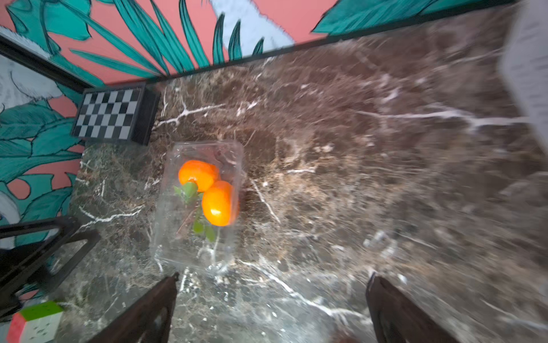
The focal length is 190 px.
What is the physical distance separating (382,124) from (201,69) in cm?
37.8

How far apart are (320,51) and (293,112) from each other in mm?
109

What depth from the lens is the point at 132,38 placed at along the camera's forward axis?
395 millimetres

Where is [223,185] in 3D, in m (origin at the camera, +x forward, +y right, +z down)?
(0.293, -0.073, 0.013)

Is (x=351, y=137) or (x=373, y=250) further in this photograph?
(x=351, y=137)

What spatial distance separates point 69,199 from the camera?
0.543 metres

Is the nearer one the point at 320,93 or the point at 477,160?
the point at 477,160

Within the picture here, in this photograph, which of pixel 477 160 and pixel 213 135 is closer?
pixel 477 160

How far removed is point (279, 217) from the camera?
0.965 feet

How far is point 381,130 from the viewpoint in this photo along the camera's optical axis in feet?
0.878

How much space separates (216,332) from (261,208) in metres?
0.188

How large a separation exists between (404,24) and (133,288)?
62.8 centimetres

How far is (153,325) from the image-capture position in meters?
0.076

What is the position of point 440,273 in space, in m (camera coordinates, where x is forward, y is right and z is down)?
(0.215, 0.190, 0.102)

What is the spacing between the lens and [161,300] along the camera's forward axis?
0.267 ft

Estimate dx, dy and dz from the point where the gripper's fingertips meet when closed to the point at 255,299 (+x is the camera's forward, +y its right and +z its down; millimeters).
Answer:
(187, -23, 117)

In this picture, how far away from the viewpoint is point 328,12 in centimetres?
30.5

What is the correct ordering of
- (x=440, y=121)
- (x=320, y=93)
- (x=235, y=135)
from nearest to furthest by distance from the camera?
(x=440, y=121) → (x=320, y=93) → (x=235, y=135)

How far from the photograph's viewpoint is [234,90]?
0.378 meters

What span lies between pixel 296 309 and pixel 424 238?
0.595 ft

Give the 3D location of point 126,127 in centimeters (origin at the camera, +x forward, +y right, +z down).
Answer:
(41.7, -31.4, -10.0)

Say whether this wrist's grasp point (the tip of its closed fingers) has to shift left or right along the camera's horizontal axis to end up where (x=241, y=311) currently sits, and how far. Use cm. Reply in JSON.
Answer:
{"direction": "left", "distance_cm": 4.5}

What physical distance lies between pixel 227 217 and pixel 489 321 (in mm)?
309

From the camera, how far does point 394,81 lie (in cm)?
27.4

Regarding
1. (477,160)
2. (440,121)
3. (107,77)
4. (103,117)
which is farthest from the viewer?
(107,77)

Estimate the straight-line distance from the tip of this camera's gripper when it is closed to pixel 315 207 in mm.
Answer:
194

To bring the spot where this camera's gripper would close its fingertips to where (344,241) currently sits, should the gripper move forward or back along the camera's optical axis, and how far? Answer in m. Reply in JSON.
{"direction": "forward", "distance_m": 0.161}
